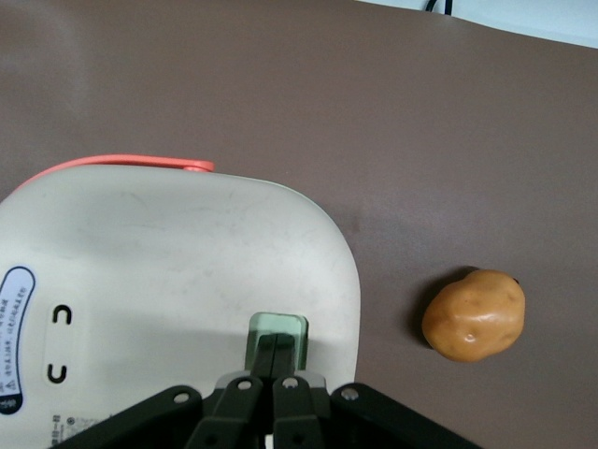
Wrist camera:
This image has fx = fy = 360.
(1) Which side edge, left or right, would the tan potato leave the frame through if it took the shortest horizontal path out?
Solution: right
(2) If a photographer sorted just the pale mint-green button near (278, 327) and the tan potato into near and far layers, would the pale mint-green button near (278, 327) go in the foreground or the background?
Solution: the foreground
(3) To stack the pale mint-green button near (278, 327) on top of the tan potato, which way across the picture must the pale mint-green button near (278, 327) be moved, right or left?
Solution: right
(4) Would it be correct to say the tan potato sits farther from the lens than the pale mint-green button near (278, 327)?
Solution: yes
